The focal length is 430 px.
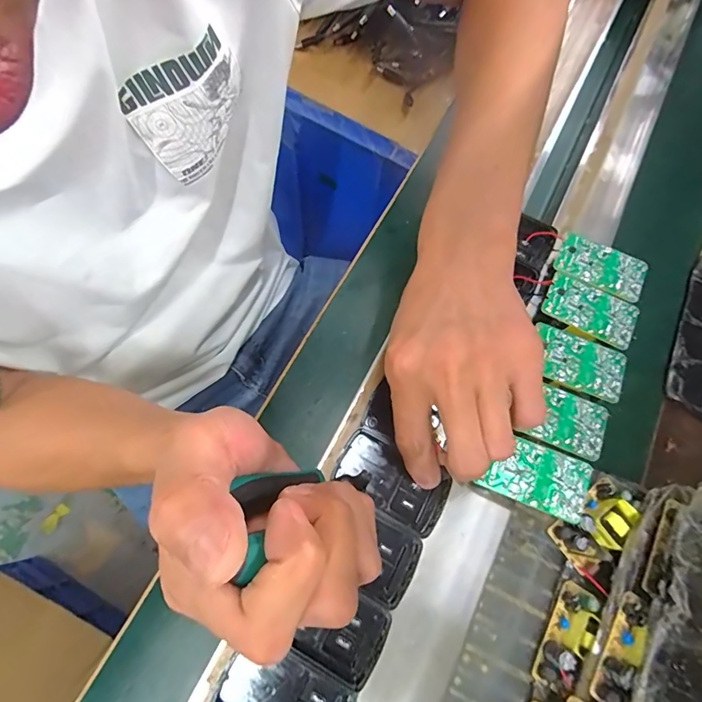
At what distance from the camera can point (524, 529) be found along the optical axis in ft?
1.018

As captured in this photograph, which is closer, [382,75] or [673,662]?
[673,662]

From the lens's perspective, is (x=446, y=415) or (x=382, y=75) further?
(x=382, y=75)

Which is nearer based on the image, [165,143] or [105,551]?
[165,143]

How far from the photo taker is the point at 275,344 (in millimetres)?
504

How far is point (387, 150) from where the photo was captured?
0.472 m

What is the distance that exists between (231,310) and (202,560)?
352mm

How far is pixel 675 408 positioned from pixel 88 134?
0.456 metres

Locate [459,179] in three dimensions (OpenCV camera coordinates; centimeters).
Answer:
(6.5, -10.2, 25.3)

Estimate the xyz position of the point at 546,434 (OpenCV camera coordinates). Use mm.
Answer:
(123, 53, 269)

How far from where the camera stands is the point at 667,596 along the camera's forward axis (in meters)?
0.240

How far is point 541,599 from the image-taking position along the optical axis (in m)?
0.294

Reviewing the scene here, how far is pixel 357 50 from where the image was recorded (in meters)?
0.507

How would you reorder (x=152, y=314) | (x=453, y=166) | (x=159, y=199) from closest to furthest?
1. (x=453, y=166)
2. (x=159, y=199)
3. (x=152, y=314)

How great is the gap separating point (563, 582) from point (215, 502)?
0.879 feet

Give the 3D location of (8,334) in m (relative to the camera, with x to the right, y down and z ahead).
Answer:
(-0.240, -0.011, 0.298)

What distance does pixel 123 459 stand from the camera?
241mm

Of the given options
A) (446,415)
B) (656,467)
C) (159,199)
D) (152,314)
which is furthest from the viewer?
(152,314)

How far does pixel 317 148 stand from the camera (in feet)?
1.735

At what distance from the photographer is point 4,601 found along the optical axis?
419mm

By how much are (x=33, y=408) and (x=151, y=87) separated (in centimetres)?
23.0

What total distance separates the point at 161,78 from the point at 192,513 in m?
0.233

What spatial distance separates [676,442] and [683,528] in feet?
0.391
